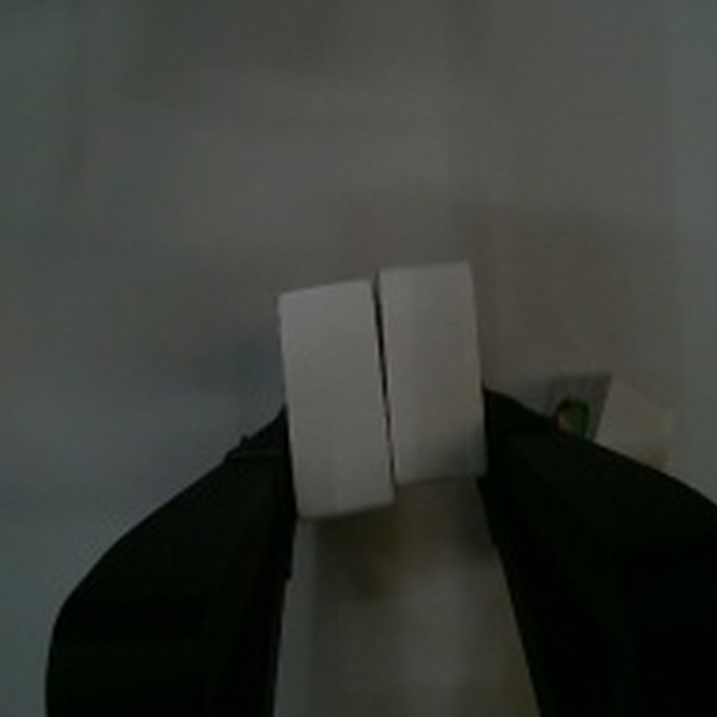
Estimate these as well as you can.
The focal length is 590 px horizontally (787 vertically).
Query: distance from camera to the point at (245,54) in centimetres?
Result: 16 cm
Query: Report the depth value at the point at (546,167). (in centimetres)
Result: 16 cm
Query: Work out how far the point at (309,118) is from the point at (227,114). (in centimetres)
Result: 2 cm
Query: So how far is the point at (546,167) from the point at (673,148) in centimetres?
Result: 4 cm
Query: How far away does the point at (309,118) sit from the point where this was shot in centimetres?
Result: 16 cm
